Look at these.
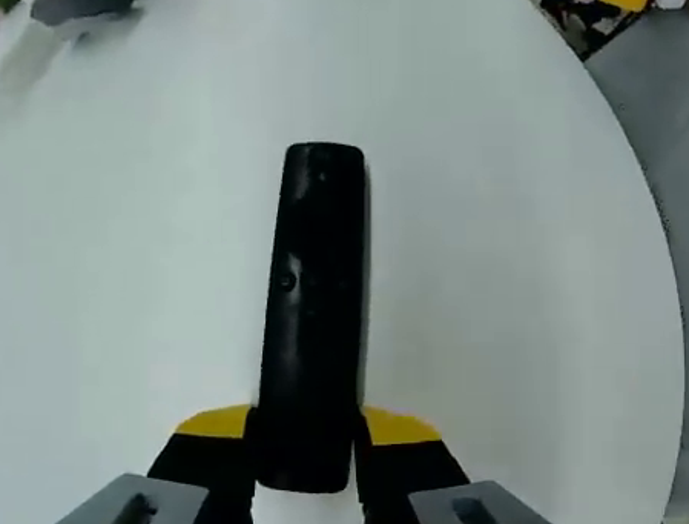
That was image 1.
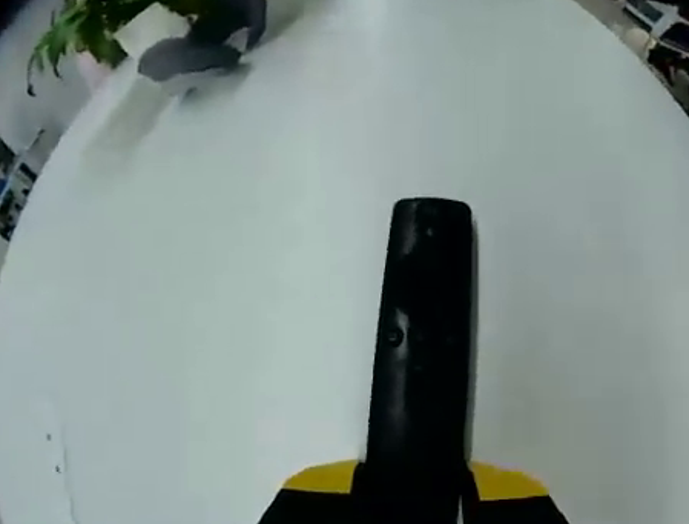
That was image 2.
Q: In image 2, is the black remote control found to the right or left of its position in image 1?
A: right
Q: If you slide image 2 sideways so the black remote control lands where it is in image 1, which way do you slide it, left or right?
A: left
